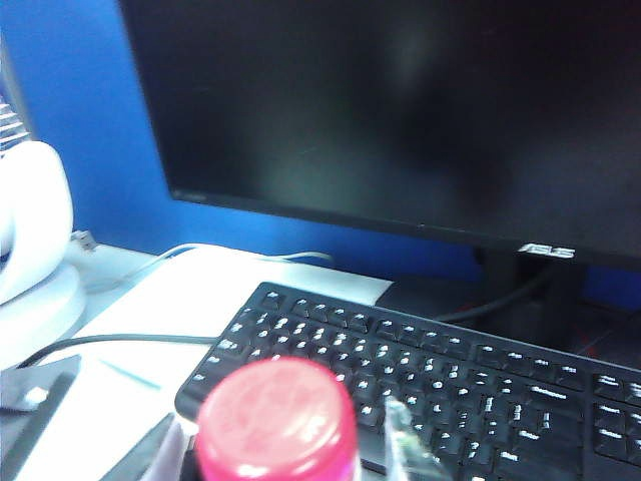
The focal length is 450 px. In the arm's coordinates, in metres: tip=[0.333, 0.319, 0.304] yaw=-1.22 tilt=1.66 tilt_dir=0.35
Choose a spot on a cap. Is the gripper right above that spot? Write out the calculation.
Cap: pixel (277, 420)
Where the gripper would land: (283, 416)
Error right in the image: about -0.001 m
Error up in the image: about -0.005 m
Image right, in the arm's axes = (cos(yaw), sin(yaw)) = (cos(-1.22), sin(-1.22)) = (0.344, -0.939)
Image up, in the arm's axes = (-sin(yaw), cos(yaw)) = (0.939, 0.344)
Move = error right * image right + error up * image up = -0.001 * (0.344, -0.939) + (-0.005) * (0.939, 0.344) = (-0.005, -0.001) m
Target = tip + move = (0.333, 0.319) + (-0.005, -0.001) = (0.328, 0.318) m
Distance to move = sqrt((-0.005)^2 + (-0.001)^2) = 0.005 m
Lined up (within 0.02 m)? 0.005 < 0.02, so yes
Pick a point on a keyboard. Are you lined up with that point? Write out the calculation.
Keyboard: pixel (480, 381)
Where the gripper would land: (283, 416)
Error right in the image: about 0.108 m
Error up in the image: about 0.194 m
Image right, in the arm's axes = (cos(yaw), sin(yaw)) = (cos(-1.22), sin(-1.22)) = (0.344, -0.939)
Image up, in the arm's axes = (-sin(yaw), cos(yaw)) = (0.939, 0.344)
Move = error right * image right + error up * image up = 0.108 * (0.344, -0.939) + 0.194 * (0.939, 0.344) = (0.219, -0.035) m
Target = tip + move = (0.333, 0.319) + (0.219, -0.035) = (0.552, 0.284) m
Distance to move = sqrt(0.219^2 + (-0.035)^2) = 0.222 m
Lined up (within 0.02 m)? 0.222 >= 0.02, so no
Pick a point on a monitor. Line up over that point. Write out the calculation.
Monitor: pixel (400, 119)
Where the gripper would land: (283, 416)
Error right in the image: about 0.052 m
Error up in the image: about 0.226 m
Image right, in the arm's axes = (cos(yaw), sin(yaw)) = (cos(-1.22), sin(-1.22)) = (0.344, -0.939)
Image up, in the arm's axes = (-sin(yaw), cos(yaw)) = (0.939, 0.344)
Move = error right * image right + error up * image up = 0.052 * (0.344, -0.939) + 0.226 * (0.939, 0.344) = (0.230, 0.029) m
Target = tip + move = (0.333, 0.319) + (0.230, 0.029) = (0.563, 0.348) m
Distance to move = sqrt(0.230^2 + 0.029^2) = 0.232 m
Lined up to begin with (within 0.02 m)? 0.232 >= 0.02, so no
